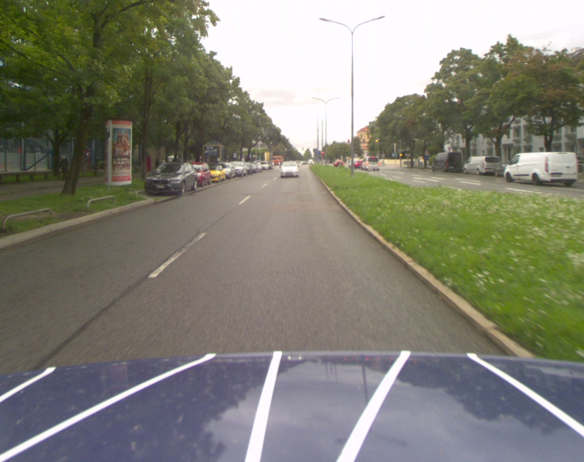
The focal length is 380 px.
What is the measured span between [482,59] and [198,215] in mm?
45924

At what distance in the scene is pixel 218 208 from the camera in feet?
45.4

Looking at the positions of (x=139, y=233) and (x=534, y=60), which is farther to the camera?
(x=534, y=60)

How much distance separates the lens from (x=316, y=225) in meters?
9.70

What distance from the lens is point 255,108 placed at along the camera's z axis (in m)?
62.7

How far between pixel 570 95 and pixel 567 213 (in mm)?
25781

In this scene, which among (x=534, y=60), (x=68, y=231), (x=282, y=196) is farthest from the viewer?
(x=534, y=60)

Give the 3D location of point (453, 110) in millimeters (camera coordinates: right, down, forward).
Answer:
(19974, -14873, 45808)

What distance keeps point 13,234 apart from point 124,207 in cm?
488

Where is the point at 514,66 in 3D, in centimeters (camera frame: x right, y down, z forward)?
(1854, -1366, 3036)

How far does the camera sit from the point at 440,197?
1274 cm

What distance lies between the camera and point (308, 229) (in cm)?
912

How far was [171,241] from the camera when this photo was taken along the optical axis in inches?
328

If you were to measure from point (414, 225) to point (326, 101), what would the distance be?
47.2 m

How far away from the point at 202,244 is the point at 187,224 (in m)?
2.54

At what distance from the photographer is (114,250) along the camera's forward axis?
24.9ft

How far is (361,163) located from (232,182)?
3658cm

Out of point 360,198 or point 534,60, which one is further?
point 534,60

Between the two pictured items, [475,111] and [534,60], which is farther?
[475,111]

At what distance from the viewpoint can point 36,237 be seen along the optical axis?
8.41m

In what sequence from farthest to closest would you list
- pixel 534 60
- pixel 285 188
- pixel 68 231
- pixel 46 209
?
pixel 534 60 → pixel 285 188 → pixel 46 209 → pixel 68 231

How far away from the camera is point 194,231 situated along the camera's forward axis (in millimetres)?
9583

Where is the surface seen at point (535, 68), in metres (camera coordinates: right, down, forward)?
(18.65, -12.44, 27.99)
